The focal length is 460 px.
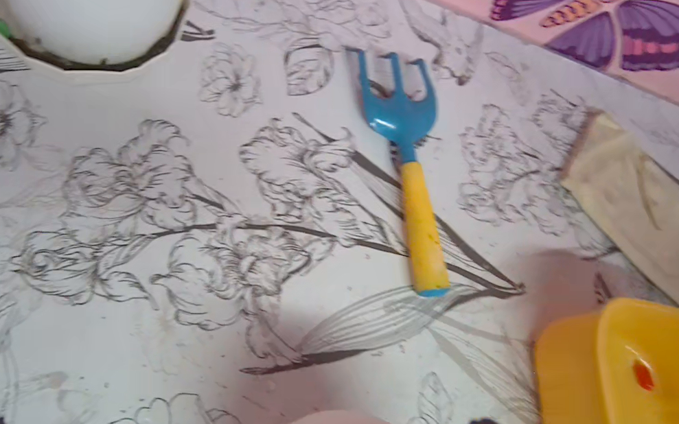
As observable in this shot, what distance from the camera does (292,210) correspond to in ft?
1.17

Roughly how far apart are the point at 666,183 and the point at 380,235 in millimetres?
392

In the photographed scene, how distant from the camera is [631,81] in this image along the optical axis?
2.322 ft

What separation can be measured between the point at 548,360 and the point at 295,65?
0.995ft

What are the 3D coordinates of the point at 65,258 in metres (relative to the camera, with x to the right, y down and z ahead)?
(-0.171, 0.028, 0.261)

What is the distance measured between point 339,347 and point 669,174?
498 millimetres

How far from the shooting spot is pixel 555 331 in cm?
41.9

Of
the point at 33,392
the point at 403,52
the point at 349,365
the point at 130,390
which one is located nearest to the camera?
the point at 33,392

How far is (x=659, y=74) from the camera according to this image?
69.3 cm

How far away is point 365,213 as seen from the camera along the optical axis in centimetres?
39.2

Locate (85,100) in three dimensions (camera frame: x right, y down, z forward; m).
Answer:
(-0.180, -0.074, 0.294)

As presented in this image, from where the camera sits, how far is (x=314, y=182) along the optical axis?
375mm

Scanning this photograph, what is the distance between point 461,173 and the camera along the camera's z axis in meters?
0.46

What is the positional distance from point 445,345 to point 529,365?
0.276 feet

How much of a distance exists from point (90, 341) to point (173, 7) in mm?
213

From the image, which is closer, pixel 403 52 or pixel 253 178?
pixel 253 178

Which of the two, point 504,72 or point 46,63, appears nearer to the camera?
point 46,63

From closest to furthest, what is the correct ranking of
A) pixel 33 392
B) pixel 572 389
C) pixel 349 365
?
pixel 33 392 → pixel 349 365 → pixel 572 389

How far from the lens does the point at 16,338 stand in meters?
0.24

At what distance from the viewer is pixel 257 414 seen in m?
0.30

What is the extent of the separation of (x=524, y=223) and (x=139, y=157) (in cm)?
36.0

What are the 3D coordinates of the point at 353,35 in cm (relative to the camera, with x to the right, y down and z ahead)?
(1.0, -16.0, 44.8)

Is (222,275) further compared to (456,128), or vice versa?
(456,128)
